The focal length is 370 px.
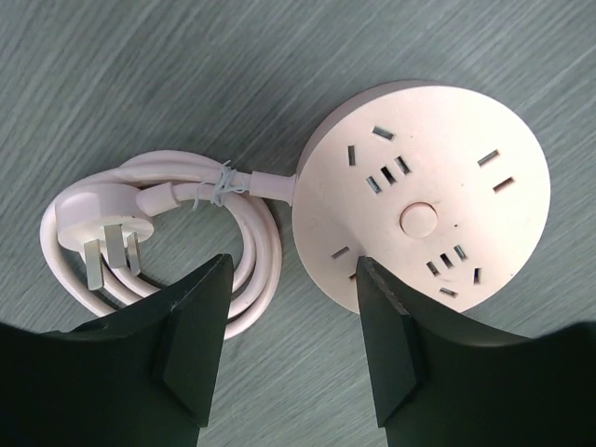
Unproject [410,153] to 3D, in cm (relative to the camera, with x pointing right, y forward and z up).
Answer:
(4.1, 13.4, 2.6)

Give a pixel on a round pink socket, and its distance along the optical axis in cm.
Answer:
(424, 196), 14.0 cm

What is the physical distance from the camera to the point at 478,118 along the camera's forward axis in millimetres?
128

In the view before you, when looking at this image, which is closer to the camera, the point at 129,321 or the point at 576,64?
the point at 129,321

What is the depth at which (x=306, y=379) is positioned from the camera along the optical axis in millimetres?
216

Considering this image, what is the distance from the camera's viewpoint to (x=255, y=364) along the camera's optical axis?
0.212 m

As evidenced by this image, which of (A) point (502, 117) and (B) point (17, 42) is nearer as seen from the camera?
(A) point (502, 117)

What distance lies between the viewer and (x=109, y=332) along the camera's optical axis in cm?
7.0

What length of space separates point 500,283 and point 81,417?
0.153 m

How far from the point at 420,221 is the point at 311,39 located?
0.084 m

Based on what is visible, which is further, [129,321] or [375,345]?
[375,345]

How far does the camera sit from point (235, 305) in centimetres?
18.5

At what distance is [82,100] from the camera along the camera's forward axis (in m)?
0.157

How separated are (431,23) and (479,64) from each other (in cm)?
2.6

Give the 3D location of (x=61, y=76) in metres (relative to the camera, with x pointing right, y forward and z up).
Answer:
(-0.101, 0.153, 0.062)

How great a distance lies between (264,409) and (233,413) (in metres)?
0.021

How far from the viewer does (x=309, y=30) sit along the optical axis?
14.4 centimetres

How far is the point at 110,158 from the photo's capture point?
0.167 metres
